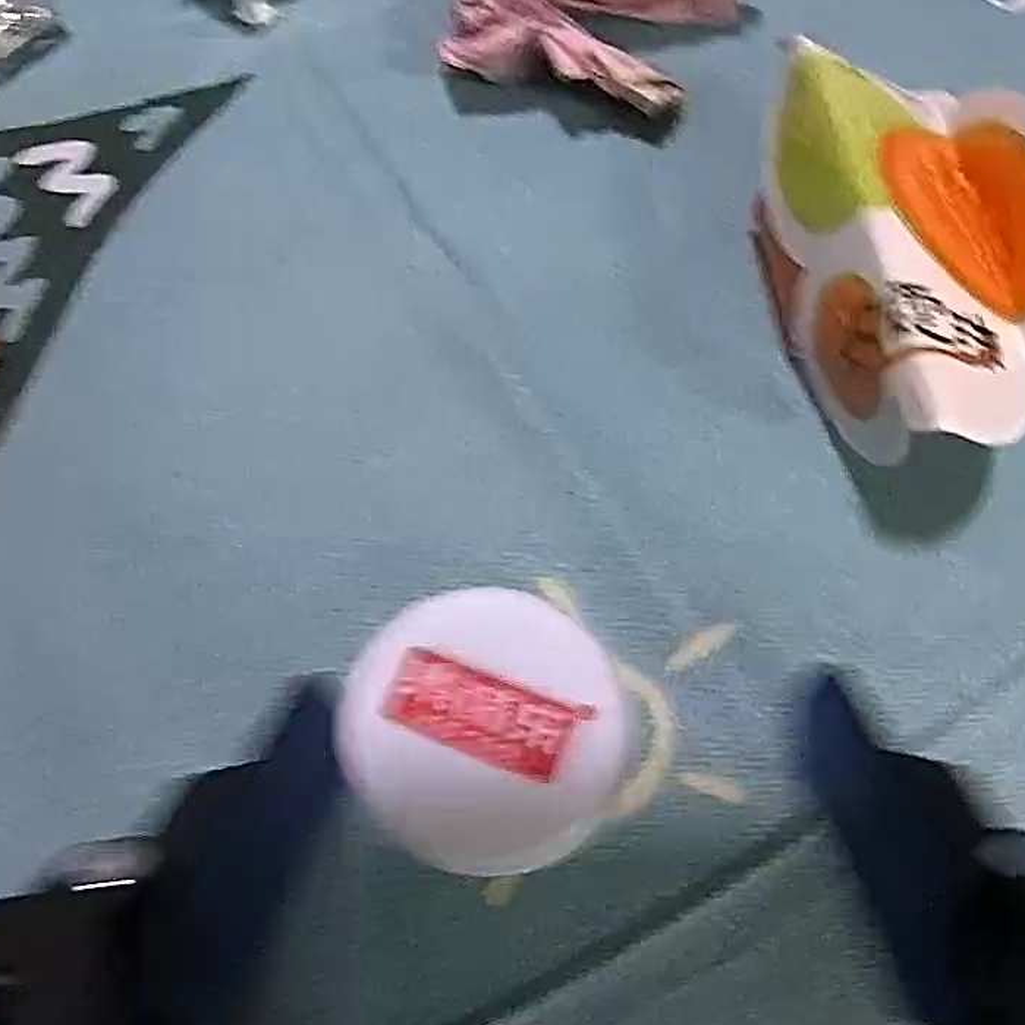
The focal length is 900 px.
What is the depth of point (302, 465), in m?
0.141
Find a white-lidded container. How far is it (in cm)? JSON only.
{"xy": [484, 730], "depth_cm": 11.3}
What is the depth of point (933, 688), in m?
0.122
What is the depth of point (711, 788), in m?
0.117
